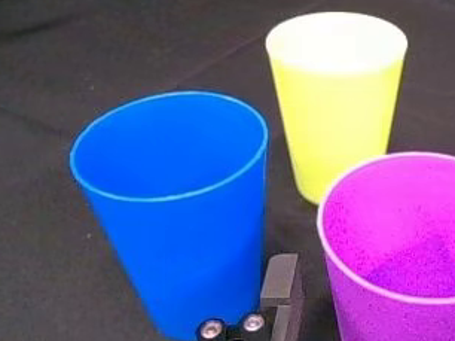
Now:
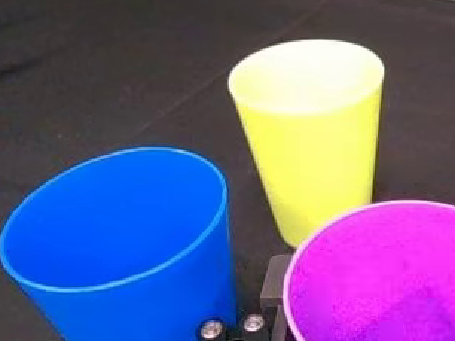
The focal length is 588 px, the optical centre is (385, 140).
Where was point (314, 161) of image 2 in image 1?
[339, 119]
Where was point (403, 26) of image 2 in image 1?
[418, 13]
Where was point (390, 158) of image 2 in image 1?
[401, 131]
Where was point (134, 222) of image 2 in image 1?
[176, 159]
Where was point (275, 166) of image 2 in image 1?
[303, 121]
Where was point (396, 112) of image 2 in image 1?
[408, 90]
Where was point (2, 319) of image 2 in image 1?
[42, 243]
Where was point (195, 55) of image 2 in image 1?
[220, 25]
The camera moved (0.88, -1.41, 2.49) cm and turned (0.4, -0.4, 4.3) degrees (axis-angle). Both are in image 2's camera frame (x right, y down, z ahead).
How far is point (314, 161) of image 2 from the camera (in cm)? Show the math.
Same point in image 1: (339, 119)
Lens distortion: small
Without the rotation = (339, 119) rotated by (-0.4, 0.4, -4.3) degrees = (342, 126)
Parallax in y = 126 - 161 = -35 px
Pixels from centre = 126 - 140 = -14 px
Depth = (focal length · move down - pixels from centre · move ahead) / parallax = (588 · (-1.41) - (-14) · 2.49) / (-35) = (-829.08 - (-34.86)) / (-35) = -794.22 / (-35) = 22.7 cm
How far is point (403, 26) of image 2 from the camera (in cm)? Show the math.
Same point in image 1: (418, 13)
Lens distortion: small
Without the rotation = (418, 13) rotated by (-0.4, 0.4, -4.3) degrees = (413, 15)
Parallax in y = 15 - 26 = -11 px
Pixels from centre = 15 - 140 = -125 px
Depth = (focal length · move down - pixels from centre · move ahead) / parallax = (588 · (-1.41) - (-125) · 2.49) / (-11) = (-829.08 - (-311.25)) / (-11) = -517.83 / (-11) = 47.1 cm
